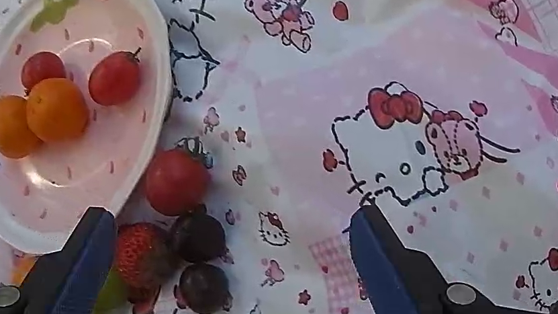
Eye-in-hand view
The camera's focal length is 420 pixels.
If a banner gradually covered the image from the top down, which of the strawberry @ (x=146, y=261) or the tomato @ (x=176, y=179) would be hidden first?
Answer:
the tomato
If an object at the centre and the tomato @ (x=176, y=179) were listed from right to left, would the tomato @ (x=176, y=179) be listed after or before the centre object?
Answer:
after
Hit the strawberry @ (x=146, y=261) from its right side, as seen in the image: would it move toward the picture's middle?
Answer:
no
